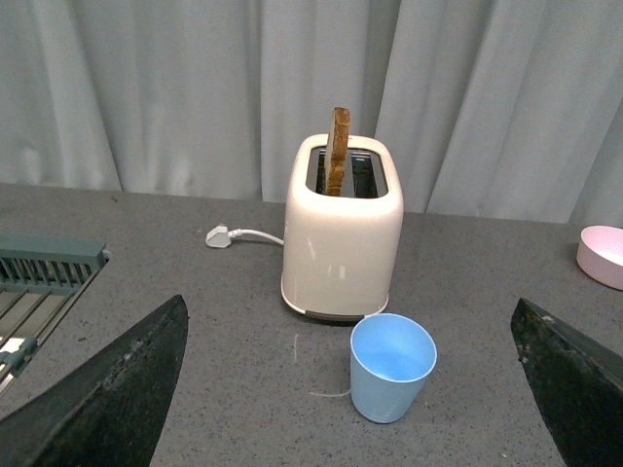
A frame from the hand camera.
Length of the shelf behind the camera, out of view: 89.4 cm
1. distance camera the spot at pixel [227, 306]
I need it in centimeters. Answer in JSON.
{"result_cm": 49.8}
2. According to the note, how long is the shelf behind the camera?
The shelf behind the camera is 89.4 cm long.
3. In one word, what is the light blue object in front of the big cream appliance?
Cup
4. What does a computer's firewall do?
A firewall monitors network traffic and blocks connections that its rules don't allow.
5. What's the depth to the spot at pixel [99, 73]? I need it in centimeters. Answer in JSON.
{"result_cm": 63.8}
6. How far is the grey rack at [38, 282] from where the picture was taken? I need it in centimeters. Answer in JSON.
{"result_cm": 59.0}
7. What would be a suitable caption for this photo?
A cream toaster holding a slice of bread stands behind a light blue cup on a grey surface.
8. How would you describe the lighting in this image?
Bright and fairly even
